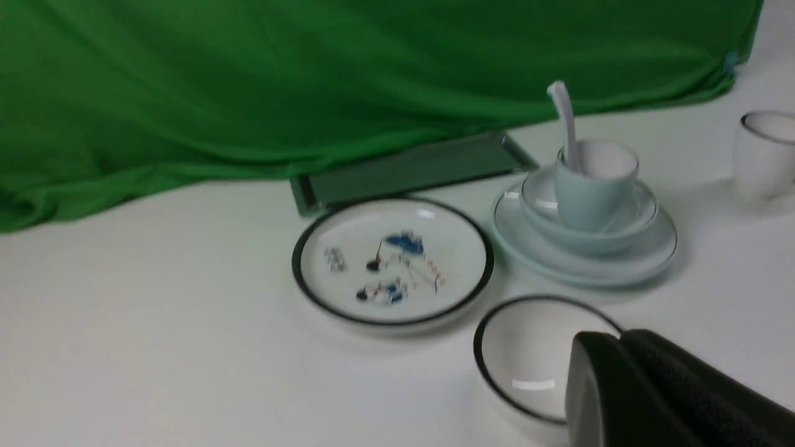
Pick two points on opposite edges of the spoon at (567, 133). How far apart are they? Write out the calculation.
Actual span ≈ 8.8 cm
Opposite edges: (555, 81), (577, 171)
Span in pixels = √((577 - 555)² + (171 - 81)²) = 93 px
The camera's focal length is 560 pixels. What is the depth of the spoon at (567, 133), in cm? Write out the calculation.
Depth = focal length · actual span / span in pixels = 560 · 8.8 / 93 = 53.0 cm
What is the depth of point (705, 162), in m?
0.709
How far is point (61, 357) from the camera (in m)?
0.476
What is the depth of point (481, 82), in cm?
74.5
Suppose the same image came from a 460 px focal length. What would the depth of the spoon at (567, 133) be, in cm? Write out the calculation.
Depth = focal length · actual span / span in pixels = 460 · 8.8 / 93 = 43.5 cm
